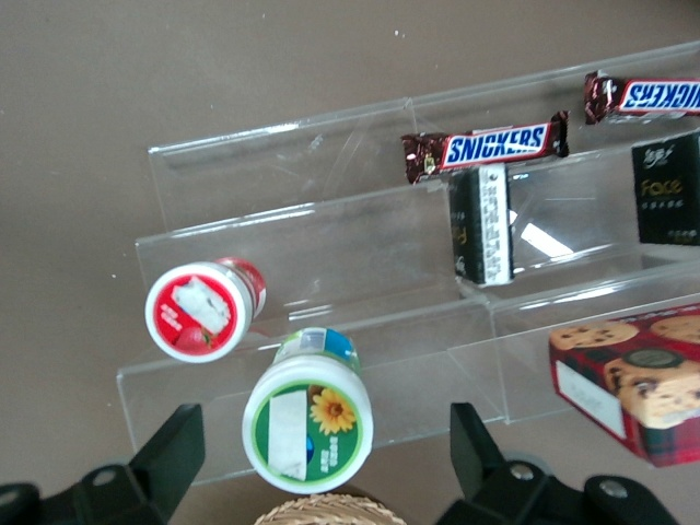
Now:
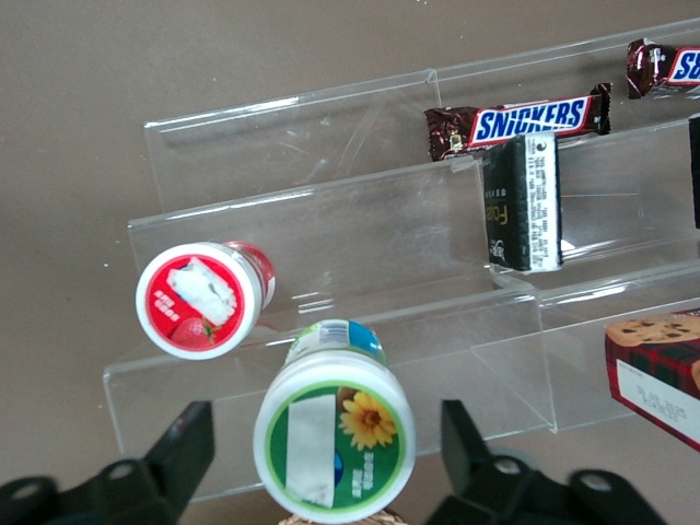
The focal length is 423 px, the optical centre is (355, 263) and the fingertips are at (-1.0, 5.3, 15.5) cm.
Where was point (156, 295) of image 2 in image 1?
[163, 308]
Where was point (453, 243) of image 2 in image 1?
[424, 257]
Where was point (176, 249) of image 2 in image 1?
[179, 270]
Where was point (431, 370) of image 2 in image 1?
[399, 371]
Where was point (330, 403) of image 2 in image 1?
[302, 397]
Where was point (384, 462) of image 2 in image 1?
[346, 444]
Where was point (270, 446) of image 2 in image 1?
[255, 433]
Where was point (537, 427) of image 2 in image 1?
[493, 419]
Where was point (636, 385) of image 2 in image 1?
[570, 382]
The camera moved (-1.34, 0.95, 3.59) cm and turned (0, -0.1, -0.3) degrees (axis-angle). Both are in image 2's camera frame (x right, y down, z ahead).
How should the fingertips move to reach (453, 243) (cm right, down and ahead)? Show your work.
Same point in image 1: (424, 257)
Lens distortion: small
Corrected for the turn = (424, 257) rotated by (0, 0.1, 0.3) degrees = (425, 257)
Shift in x = 425 - 453 = -28 px
Pixels from centre = 425 - 355 = 70 px
Depth = (focal length × move right - pixels from centre × move ahead) / shift = (423 × (-1.34) - 70 × 3.59) / (-28) = (-566.82 - 251.3) / (-28) = -818.12 / (-28) = 29.2 cm
Right of the camera = (x - centre x) × depth / focal length = (453 - 355) × 29.2 / 423 = 6.8 cm
Down from the camera = (y - centre y) × depth / focal length = (243 - 263) × 29.2 / 423 = -1.4 cm
From the fingertips = (right, down, depth) - fingertips = (6.8, -1.4, 29.2) - (-1.0, 5.3, 15.5) = (7.8, -6.7, 13.7) cm
Between the fingers? no
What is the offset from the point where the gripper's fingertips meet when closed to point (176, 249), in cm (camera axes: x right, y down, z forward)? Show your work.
Same point in image 1: (179, 270)
Lens distortion: small
Corrected for the turn = (179, 270) rotated by (0, 0.1, 0.3) degrees = (180, 269)
Shift in y = 269 - 249 = 20 px
Pixels from centre = 269 - 263 = 6 px
Depth = (focal length × move down - pixels from centre × move ahead) / shift = (423 × 0.95 - 6 × 3.59) / 20 = (401.85 - 21.54) / 20 = 380.31 / 20 = 19.0 cm
Right of the camera = (x - centre x) × depth / focal length = (176 - 355) × 19.0 / 423 = -8.0 cm
Down from the camera = (y - centre y) × depth / focal length = (249 - 263) × 19.0 / 423 = -0.6 cm
From the fingertips = (right, down, depth) - fingertips = (-8.0, -0.6, 19.0) - (-1.0, 5.3, 15.5) = (-7.0, -5.9, 3.5) cm
Between the fingers? no
